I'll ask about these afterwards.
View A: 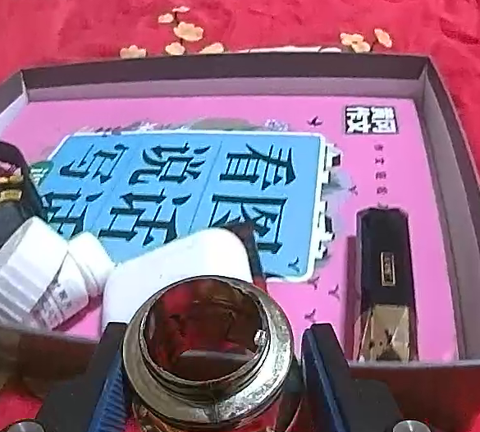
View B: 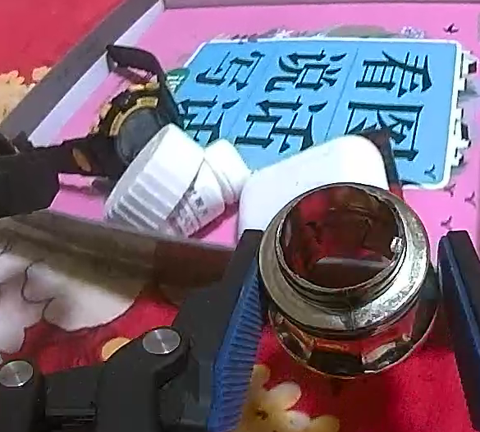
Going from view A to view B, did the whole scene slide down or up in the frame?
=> up
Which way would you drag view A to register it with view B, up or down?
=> up
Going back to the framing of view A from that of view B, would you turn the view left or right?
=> right
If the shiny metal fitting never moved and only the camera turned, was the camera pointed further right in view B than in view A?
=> no
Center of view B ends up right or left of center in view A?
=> left
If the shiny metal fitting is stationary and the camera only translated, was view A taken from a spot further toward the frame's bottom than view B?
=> no
